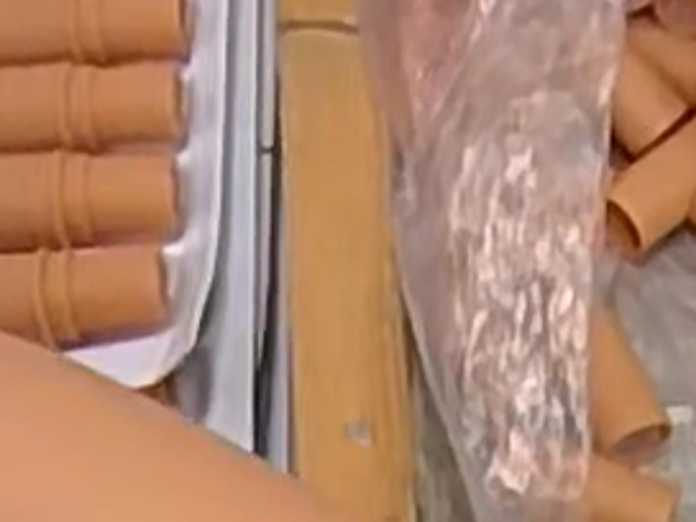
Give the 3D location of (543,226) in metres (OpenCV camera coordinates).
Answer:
(0.048, -0.008, 0.428)

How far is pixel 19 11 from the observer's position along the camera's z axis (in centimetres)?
50.1

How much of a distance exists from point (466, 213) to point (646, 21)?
98 millimetres

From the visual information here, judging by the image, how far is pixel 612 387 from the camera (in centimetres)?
43.5

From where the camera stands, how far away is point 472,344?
424 mm

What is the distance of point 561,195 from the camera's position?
16.86 inches

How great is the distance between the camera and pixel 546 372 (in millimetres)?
418

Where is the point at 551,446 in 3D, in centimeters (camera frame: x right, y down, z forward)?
(4.9, 4.4, 41.8)

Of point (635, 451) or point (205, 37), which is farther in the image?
point (205, 37)

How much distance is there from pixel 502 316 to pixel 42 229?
12.7 cm

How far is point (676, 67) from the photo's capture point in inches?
19.31

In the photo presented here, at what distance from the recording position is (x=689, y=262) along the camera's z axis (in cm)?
47.5

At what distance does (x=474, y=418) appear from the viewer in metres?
0.418

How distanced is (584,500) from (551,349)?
0.121 feet

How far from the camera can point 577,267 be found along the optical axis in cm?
42.5

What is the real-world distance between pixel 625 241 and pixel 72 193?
14.7cm

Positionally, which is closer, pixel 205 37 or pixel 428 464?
pixel 428 464

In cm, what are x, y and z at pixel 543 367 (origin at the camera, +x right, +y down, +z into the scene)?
(4.7, 2.5, 41.9)

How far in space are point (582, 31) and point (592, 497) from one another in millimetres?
113

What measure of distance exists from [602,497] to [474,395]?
1.54 inches
